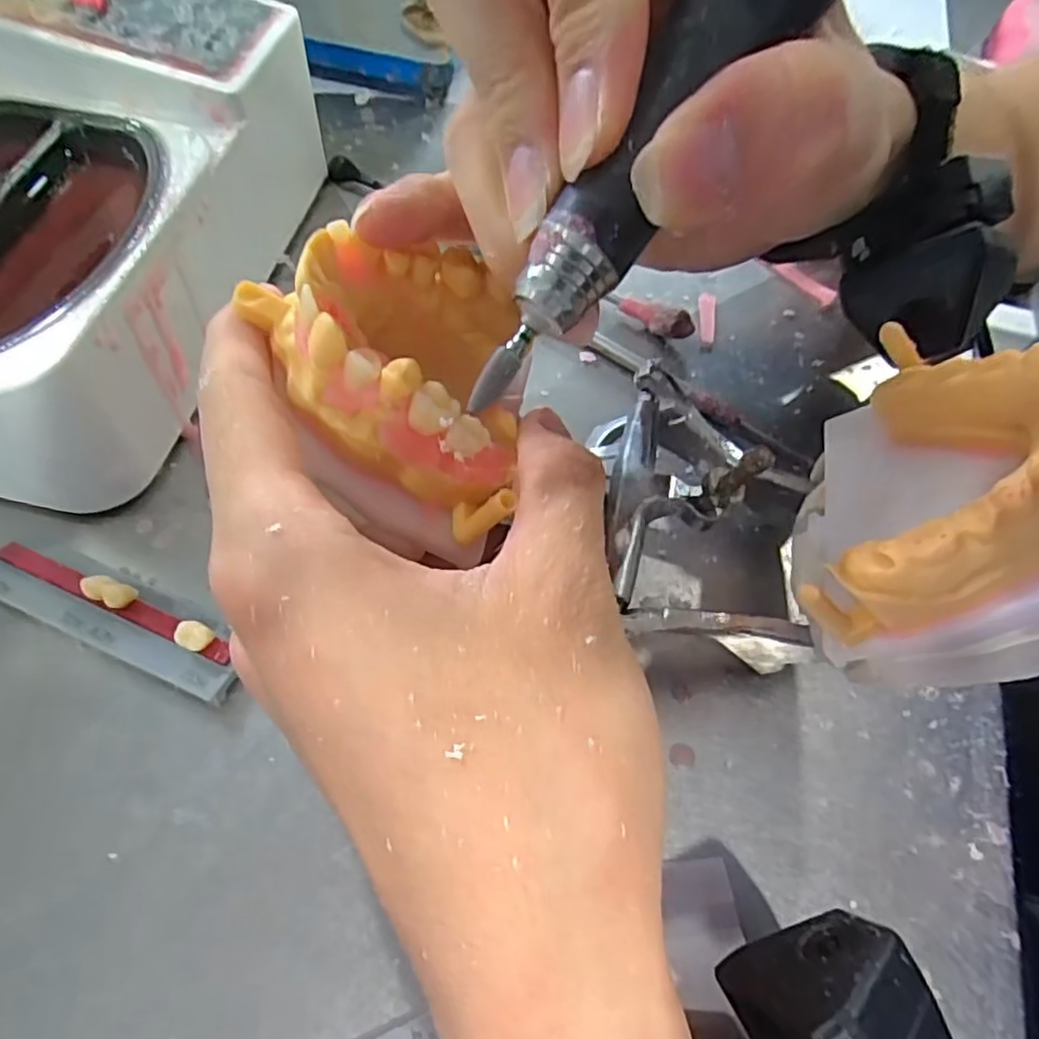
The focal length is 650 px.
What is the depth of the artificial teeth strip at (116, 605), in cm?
18.0
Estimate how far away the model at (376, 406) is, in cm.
14.3
